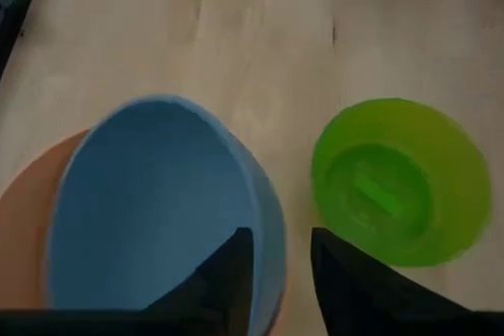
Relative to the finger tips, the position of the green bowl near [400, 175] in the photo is higher.
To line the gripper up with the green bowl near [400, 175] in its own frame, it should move 110 mm to the right and 30 mm down.
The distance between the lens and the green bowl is 273 mm.
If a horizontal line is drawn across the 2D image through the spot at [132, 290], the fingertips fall above it.
